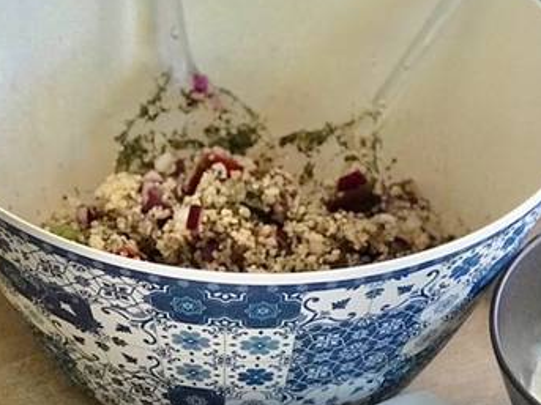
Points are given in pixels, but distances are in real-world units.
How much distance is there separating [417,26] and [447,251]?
28 cm

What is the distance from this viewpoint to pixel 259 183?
2.80 ft

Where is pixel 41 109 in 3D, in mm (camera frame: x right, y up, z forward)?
(-134, 55, 940)

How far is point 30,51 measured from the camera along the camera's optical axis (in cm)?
94

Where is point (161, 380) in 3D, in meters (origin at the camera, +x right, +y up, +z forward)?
(-0.05, -0.09, 0.76)

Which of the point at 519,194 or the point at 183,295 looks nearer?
the point at 183,295

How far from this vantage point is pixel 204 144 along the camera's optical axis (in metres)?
0.96

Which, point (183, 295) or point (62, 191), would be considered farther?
point (62, 191)

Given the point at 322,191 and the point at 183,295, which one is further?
the point at 322,191

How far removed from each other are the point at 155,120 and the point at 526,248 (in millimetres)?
269

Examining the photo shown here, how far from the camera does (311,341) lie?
0.74m

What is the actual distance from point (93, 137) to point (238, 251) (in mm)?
178

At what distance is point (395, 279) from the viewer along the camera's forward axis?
716 mm

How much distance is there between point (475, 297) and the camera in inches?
30.6

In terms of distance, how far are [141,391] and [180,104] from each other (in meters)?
0.24

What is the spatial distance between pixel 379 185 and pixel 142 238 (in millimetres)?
167

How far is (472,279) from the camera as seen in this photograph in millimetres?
755

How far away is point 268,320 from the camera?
72 centimetres

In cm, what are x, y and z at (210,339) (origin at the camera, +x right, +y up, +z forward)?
(-3, -6, 73)

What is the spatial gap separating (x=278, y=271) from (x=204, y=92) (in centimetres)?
19

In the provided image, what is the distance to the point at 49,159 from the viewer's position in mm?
940
